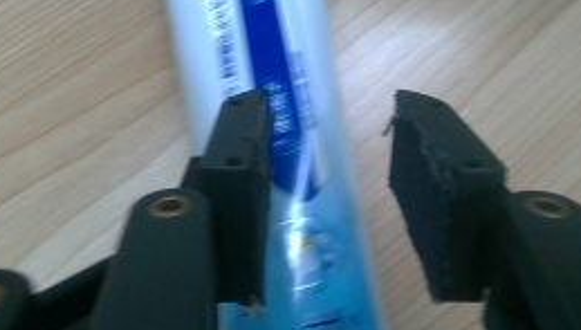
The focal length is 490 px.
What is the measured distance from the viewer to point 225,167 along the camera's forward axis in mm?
80

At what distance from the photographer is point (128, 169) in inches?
5.74

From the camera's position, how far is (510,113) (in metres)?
0.152

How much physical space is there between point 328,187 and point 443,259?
0.178 ft

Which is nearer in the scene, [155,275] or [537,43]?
[155,275]

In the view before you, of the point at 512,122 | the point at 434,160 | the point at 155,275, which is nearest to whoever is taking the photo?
the point at 155,275

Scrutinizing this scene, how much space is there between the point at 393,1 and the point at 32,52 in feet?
0.394

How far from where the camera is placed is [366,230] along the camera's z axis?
5.55 inches

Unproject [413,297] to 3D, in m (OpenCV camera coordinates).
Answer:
(0.034, 0.037, 0.137)

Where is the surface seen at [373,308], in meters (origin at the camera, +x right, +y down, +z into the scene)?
(0.022, 0.037, 0.127)

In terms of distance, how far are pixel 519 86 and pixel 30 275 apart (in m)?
0.157

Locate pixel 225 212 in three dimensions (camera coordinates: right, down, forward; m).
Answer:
(-0.011, 0.008, 0.081)

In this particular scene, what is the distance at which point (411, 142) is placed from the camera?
0.095 metres

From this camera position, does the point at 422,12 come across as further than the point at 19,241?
Yes

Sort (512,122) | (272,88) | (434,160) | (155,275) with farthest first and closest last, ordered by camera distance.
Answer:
(512,122)
(272,88)
(434,160)
(155,275)

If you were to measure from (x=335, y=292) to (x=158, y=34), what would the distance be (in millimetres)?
98

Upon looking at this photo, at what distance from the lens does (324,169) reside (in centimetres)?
13.2

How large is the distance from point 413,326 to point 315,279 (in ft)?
0.104

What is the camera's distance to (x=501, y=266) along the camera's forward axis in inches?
2.91

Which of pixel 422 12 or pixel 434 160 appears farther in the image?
pixel 422 12

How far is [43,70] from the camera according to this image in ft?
0.505

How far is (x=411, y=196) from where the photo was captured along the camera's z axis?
96mm

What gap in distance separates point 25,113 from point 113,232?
0.047 m
